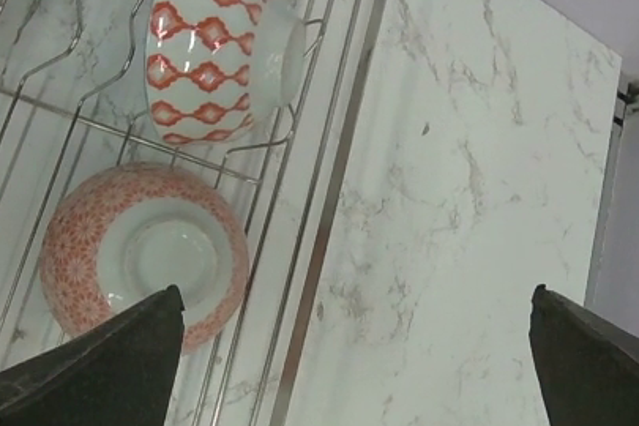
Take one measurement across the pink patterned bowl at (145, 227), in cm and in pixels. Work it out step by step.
Real span ≈ 10.6 cm
Edge pixels: (43, 240), (246, 266)
Apparent span = √((246 - 43)² + (266 - 240)²) = 205 px
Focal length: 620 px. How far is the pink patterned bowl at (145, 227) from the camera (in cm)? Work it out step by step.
Distance = focal length · real span / apparent span = 620 · 10.6 / 205 = 32.1 cm
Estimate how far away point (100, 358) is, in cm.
10.4
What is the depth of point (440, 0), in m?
0.526
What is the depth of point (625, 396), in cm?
9.7
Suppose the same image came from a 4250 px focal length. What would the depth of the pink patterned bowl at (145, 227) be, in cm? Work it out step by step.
Distance = focal length · real span / apparent span = 4250 · 10.6 / 205 = 219.8 cm
